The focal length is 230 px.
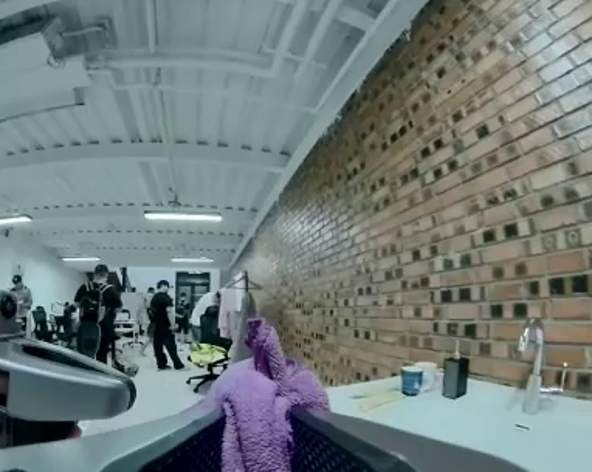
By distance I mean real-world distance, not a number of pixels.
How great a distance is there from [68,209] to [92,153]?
184.5 cm

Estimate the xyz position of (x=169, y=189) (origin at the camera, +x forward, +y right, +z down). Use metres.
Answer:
(3.260, -1.844, -0.766)

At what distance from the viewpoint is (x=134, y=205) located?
3440 mm

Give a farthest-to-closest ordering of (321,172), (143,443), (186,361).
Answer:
(186,361) → (321,172) → (143,443)

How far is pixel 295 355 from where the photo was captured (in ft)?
6.468

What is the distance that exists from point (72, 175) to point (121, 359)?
2893mm

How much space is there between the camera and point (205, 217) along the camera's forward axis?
3349 mm

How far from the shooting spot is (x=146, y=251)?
14.134ft

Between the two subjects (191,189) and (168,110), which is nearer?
(168,110)

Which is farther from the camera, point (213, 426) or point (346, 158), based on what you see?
point (346, 158)

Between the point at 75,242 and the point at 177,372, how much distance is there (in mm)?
3372

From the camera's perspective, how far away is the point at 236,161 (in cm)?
261.3

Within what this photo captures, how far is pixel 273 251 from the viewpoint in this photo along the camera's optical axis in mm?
2902

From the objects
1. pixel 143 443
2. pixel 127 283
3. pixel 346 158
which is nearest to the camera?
pixel 143 443

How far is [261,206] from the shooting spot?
4.105 m

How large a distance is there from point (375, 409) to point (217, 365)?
2.652m

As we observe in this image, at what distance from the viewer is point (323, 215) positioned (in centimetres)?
180.6

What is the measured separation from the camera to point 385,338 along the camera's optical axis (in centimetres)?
104.1

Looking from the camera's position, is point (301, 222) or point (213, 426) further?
point (301, 222)

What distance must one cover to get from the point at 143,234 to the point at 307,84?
12.667 ft

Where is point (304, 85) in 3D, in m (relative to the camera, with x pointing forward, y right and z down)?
(1.828, 0.094, -1.206)

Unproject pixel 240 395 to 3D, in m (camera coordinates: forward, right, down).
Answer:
(0.081, -0.022, 0.066)

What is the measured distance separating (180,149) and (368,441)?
286.9cm
